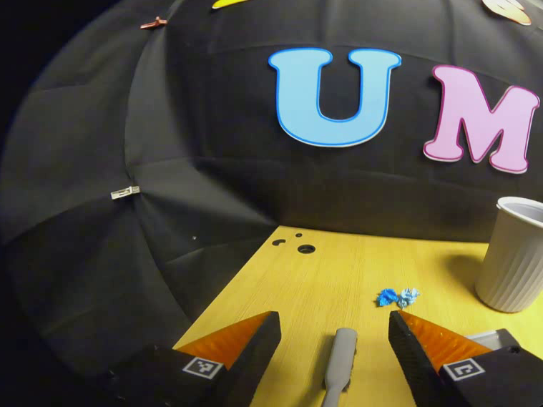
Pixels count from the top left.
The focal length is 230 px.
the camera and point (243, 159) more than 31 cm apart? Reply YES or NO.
YES
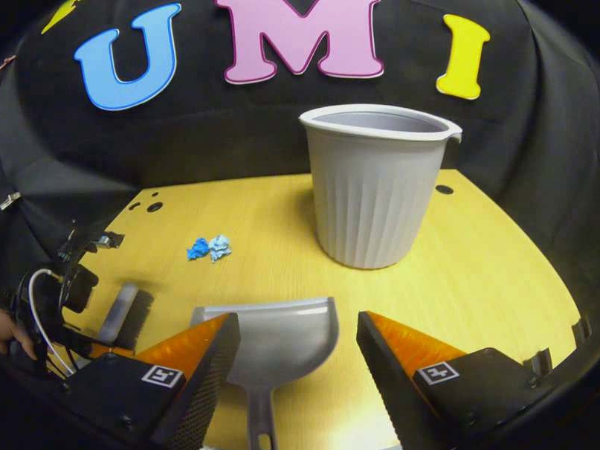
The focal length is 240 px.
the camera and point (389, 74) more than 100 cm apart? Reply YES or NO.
NO
